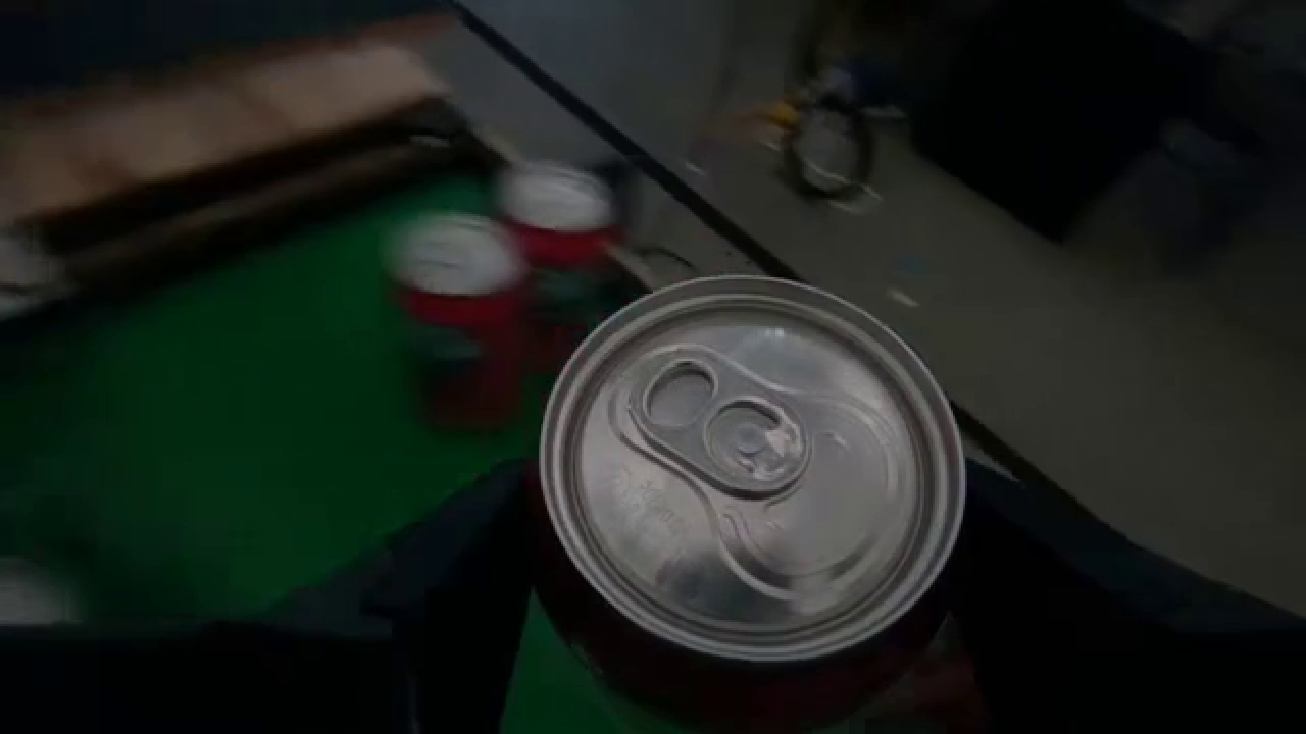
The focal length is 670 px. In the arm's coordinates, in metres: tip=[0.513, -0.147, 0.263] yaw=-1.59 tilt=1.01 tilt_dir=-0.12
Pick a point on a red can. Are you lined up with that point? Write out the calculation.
Red can: pixel (745, 459)
Spot straight below the gripper: (721, 482)
Gap right in the image ≈ -0.003 m
Gap up in the image ≈ -0.009 m (measured parallel to the ground, though from here the point appears above the landing spot)
Image right, in the arm's axes = (cos(yaw), sin(yaw)) = (cos(-1.59), sin(-1.59)) = (-0.019, -1.000)
Image up, in the arm's axes = (-sin(yaw), cos(yaw)) = (1.000, -0.019)
Move = gap right × image right + gap up × image up = -0.003 × (-0.019, -1.000) + (-0.009) × (1.000, -0.019) = (-0.009, 0.003) m
Target = tip + move = (0.513, -0.147) + (-0.009, 0.003) = (0.504, -0.144) m
Length of the move = √((-0.009)² + 0.003²) = 0.009 m
Lined up (within 0.02 m)? 0.009 < 0.02, so yes
